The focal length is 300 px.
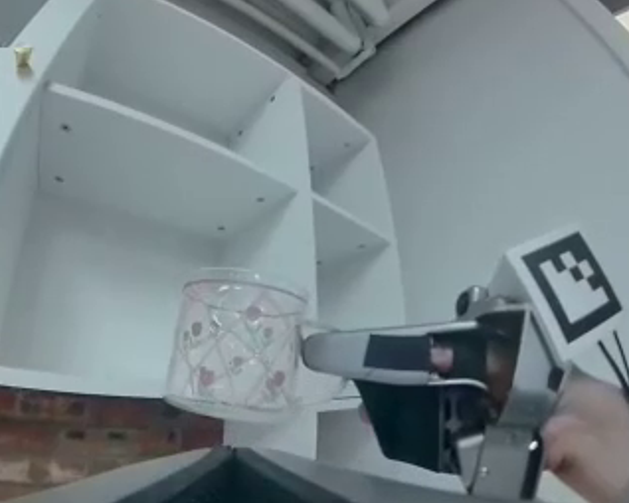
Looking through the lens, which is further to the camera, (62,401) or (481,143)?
(481,143)

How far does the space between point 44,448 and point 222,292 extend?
51.4 centimetres

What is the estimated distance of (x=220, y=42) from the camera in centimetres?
53.7

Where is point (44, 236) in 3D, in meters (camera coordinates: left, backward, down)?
(0.441, -0.372, -0.043)

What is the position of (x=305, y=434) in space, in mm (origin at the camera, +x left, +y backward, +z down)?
(2, -364, 247)

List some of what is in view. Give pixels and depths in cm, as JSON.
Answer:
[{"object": "cup", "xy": [236, 349], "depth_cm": 15.4}]

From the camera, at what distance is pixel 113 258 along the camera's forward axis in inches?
17.88

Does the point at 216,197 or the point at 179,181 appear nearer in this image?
the point at 179,181

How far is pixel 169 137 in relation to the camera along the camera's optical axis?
357 millimetres

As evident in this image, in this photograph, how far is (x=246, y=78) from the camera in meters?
0.622

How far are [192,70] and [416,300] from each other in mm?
894

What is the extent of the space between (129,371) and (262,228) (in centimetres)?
35.2

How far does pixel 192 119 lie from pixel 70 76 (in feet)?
1.115

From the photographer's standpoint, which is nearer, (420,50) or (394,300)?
(394,300)

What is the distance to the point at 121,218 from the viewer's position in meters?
0.487

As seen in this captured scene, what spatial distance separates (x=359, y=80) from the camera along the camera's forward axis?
4.732ft

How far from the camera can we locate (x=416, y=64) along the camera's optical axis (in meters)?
1.232

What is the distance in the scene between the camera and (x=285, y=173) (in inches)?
21.69
